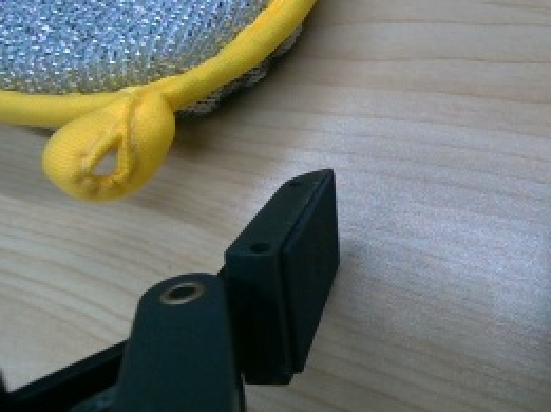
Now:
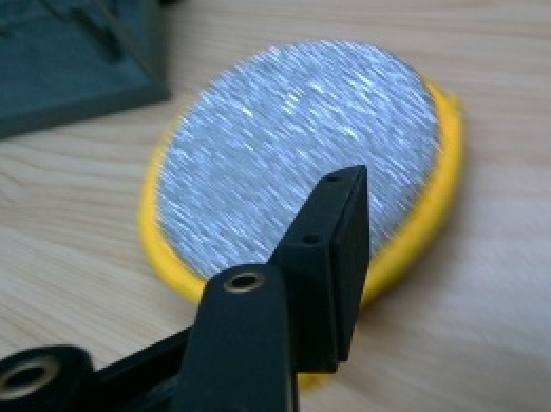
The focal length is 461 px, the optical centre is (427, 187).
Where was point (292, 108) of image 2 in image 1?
out of view
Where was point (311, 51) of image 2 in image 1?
out of view
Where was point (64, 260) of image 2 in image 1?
out of view
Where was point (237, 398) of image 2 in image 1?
on the gripper
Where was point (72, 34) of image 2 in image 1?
out of view
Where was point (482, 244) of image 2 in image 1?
[355, 68]
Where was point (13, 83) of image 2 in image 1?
out of view
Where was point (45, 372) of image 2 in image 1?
on the gripper
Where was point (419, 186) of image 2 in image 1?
out of view
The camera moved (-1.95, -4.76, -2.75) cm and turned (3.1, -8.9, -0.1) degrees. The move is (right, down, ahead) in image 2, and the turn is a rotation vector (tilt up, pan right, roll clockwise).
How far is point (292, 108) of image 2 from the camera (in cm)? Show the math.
In image 1: out of view, so can't triangulate
Depth ~ 17.0 cm
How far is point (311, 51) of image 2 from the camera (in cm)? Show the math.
In image 1: out of view, so can't triangulate
Depth ~ 18.4 cm
